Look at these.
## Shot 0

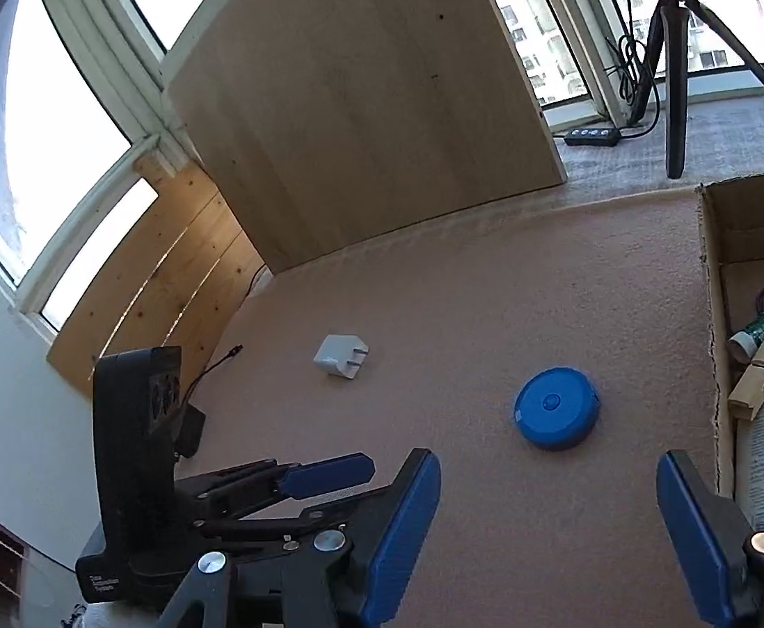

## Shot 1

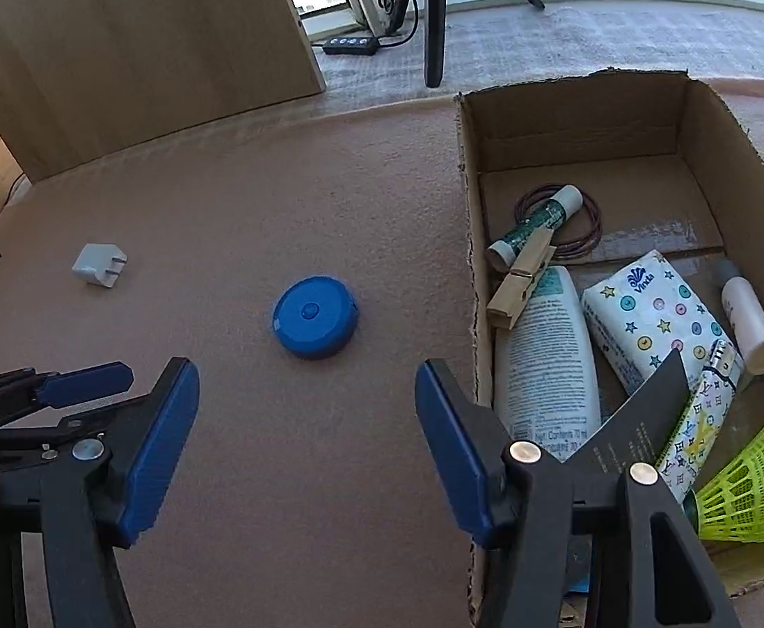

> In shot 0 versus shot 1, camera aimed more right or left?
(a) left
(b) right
a
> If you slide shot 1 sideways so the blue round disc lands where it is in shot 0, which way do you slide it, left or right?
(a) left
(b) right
b
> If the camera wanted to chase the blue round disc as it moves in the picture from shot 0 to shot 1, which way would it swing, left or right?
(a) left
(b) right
a
